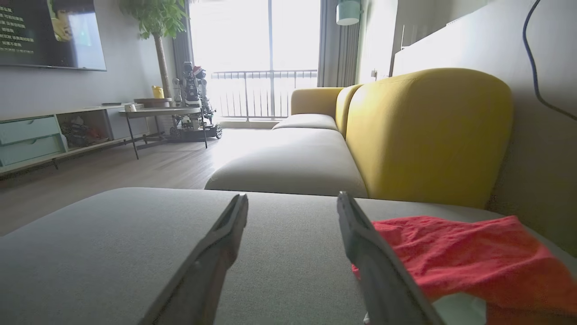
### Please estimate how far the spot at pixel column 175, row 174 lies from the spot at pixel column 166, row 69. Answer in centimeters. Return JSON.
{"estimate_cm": 225}

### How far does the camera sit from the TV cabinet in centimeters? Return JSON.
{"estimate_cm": 168}

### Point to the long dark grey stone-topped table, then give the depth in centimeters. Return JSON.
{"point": null, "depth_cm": null}

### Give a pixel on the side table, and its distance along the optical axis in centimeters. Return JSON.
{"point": [157, 113], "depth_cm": 224}

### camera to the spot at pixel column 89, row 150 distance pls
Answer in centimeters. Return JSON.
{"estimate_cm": 246}

